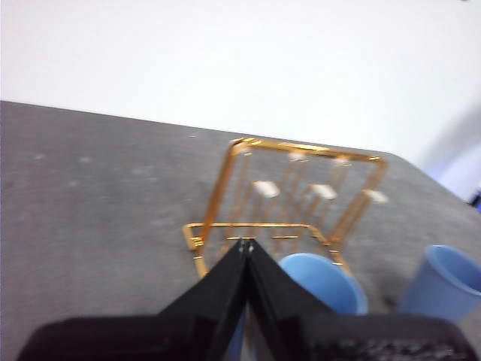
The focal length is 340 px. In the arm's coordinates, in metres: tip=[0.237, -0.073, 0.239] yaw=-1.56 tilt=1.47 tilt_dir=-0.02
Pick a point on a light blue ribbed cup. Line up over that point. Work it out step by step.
Light blue ribbed cup: at (443, 289)
Spot straight below the gripper: below the picture
Error right in the picture ≈ 0.281 m
Error up in the picture ≈ 0.193 m
Picture right, in the arm's axes = (cos(yaw), sin(yaw)) = (cos(-1.56), sin(-1.56)) = (0.011, -1.000)
Picture up, in the arm's axes = (-sin(yaw), cos(yaw)) = (1.000, 0.011)
Move = error right × picture right + error up × picture up = 0.281 × (0.011, -1.000) + 0.193 × (1.000, 0.011) = (0.196, -0.279) m
Target = tip + move = (0.237, -0.073) + (0.196, -0.279) = (0.433, -0.352) m
Length of the move = √(0.196² + (-0.279)²) = 0.341 m
Already lined up (within 0.02 m)? 0.341 ≥ 0.02, so no
